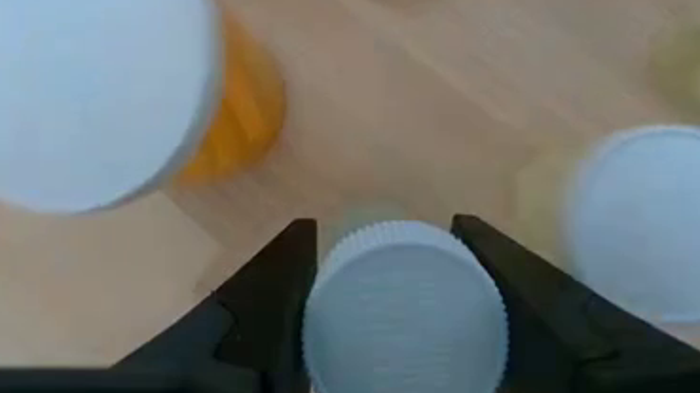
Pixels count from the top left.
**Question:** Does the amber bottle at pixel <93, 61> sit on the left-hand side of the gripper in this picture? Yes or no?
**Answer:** yes

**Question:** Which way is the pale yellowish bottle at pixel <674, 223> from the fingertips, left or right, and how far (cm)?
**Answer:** 3.4 centimeters right, roughly.

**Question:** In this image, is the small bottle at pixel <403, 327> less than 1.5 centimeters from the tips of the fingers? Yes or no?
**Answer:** no

